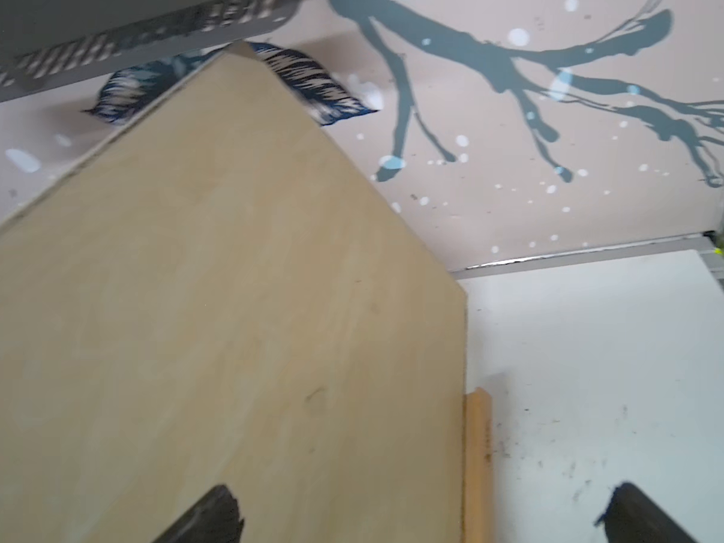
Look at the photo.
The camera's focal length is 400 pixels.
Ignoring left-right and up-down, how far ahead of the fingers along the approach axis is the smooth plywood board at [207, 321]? ~3.9 inches
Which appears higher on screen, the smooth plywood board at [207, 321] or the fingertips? the smooth plywood board at [207, 321]
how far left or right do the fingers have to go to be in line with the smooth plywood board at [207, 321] left 4.1 inches
